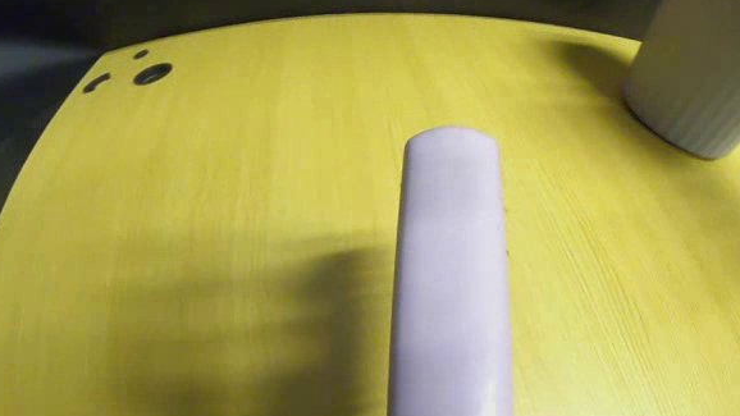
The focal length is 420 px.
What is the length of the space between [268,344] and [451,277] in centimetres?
15.8

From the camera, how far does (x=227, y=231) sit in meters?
0.287

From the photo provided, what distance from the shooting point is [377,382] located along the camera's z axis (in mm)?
217

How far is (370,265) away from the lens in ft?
0.884

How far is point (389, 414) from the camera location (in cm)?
10.5

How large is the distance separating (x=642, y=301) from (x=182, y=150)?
1.339 ft

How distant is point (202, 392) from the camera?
211mm

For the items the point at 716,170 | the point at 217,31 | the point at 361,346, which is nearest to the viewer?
the point at 361,346

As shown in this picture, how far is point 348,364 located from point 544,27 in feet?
1.986

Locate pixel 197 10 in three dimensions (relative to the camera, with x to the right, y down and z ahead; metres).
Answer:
(-0.248, -0.308, 0.467)

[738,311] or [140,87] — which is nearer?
[738,311]

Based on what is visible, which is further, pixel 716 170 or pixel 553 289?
pixel 716 170

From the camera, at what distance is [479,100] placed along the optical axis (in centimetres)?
39.7

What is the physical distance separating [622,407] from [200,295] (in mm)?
293

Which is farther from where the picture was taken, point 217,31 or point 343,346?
point 217,31

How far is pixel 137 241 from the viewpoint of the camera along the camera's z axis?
0.920 feet

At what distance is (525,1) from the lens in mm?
512

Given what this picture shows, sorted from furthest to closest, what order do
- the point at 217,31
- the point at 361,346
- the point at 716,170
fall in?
the point at 217,31 → the point at 716,170 → the point at 361,346

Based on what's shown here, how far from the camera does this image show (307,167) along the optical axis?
32.7 centimetres

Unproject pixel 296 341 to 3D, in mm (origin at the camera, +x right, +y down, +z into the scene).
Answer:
(-47, 90, 235)

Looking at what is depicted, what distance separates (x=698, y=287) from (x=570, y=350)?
15.2 cm

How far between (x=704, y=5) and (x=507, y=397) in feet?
1.430

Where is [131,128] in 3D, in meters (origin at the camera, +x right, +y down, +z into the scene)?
(-0.249, -0.099, 0.366)
